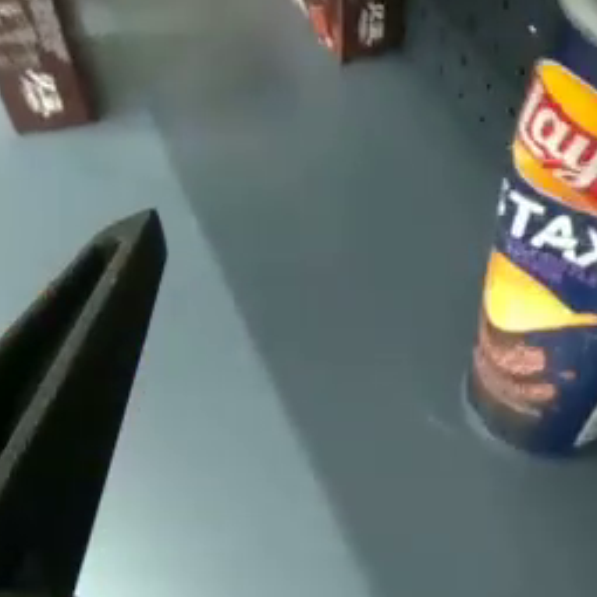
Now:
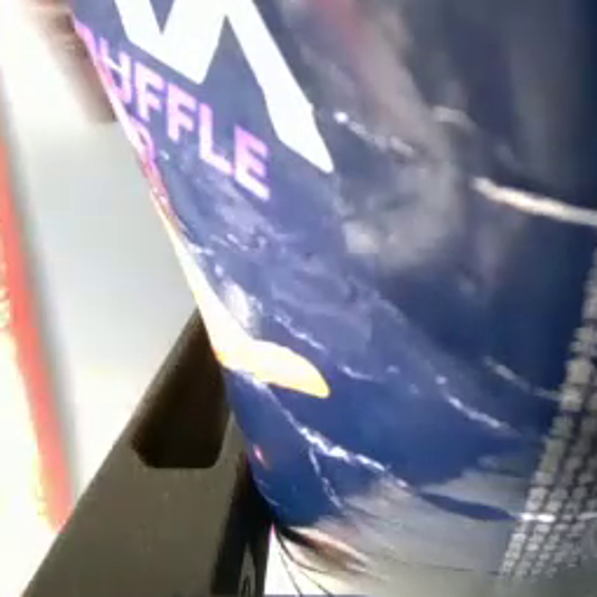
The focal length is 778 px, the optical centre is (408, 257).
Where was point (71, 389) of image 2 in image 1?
out of view
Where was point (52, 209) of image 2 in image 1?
out of view
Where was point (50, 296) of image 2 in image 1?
out of view
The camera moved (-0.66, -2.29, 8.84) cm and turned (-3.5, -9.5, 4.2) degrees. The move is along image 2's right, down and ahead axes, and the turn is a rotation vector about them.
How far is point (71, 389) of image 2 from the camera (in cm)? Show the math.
Match in image 1: out of view, so can't triangulate
Depth by eye ≈ 30.9 cm
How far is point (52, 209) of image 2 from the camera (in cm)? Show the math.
Match in image 1: out of view, so can't triangulate
Depth by eye ≈ 37.0 cm
